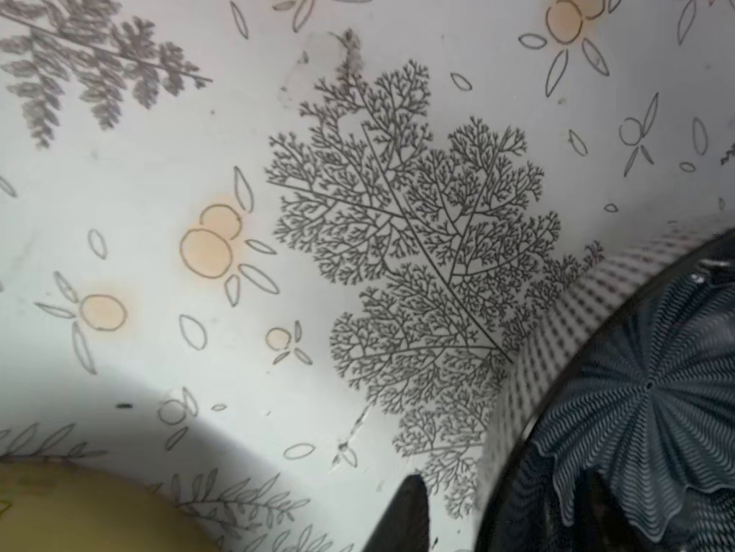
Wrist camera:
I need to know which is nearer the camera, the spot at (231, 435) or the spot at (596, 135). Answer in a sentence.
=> Looking at the spot at (231, 435) and the spot at (596, 135), what sits nearer the lens is the spot at (596, 135).
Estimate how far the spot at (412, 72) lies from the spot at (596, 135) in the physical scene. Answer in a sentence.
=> As the crow flies, the spot at (596, 135) to the spot at (412, 72) is 0.048 meters.
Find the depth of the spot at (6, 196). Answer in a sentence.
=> The z-distance from the camera to the spot at (6, 196) is 0.117 meters.
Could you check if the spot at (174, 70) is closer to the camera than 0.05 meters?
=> No
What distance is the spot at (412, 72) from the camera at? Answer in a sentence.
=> From the viewpoint of this photo, the spot at (412, 72) is 0.107 meters away.
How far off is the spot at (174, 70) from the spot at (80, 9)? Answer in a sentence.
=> The 3D distance between the spot at (80, 9) and the spot at (174, 70) comes to 0.018 meters.
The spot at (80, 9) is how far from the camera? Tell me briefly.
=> The depth of the spot at (80, 9) is 0.106 meters.
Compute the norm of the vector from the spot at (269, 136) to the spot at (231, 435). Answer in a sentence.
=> The real-world distance between the spot at (269, 136) and the spot at (231, 435) is approximately 0.069 meters.
